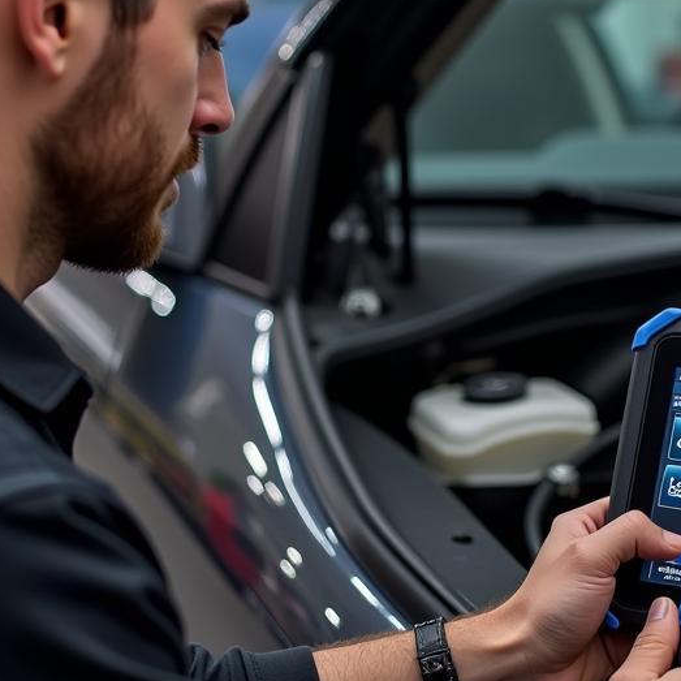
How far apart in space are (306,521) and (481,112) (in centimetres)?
151

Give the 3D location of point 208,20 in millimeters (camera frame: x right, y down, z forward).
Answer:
(-90, -219, 1006)

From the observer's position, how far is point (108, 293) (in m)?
2.44

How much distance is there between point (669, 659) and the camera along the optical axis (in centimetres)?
102

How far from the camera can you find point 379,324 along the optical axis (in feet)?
6.02

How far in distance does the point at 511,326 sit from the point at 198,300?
446 mm

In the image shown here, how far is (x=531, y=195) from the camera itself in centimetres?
235

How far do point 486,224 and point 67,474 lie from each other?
5.29ft

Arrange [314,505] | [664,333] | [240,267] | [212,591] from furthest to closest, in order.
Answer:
[240,267] → [212,591] → [314,505] → [664,333]

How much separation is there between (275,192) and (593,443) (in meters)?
0.56

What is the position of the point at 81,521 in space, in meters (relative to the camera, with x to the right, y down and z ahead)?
(-0.14, 0.10, 0.79)

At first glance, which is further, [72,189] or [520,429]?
[520,429]

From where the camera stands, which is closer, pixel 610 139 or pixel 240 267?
pixel 240 267

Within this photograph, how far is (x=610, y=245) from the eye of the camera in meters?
2.06

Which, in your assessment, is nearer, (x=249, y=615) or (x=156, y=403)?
(x=249, y=615)

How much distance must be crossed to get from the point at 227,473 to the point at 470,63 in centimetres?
144

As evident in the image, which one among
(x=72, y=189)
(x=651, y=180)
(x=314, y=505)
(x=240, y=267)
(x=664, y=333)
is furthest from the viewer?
(x=651, y=180)

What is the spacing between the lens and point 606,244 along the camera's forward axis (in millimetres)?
2084

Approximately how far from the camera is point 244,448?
1.63 m

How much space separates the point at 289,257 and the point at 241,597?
1.60ft

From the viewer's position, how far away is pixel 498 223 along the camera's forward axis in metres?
2.34

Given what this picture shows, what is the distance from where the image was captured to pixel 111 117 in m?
0.95

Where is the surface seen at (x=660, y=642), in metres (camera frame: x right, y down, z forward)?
(0.23, 0.21, 1.03)
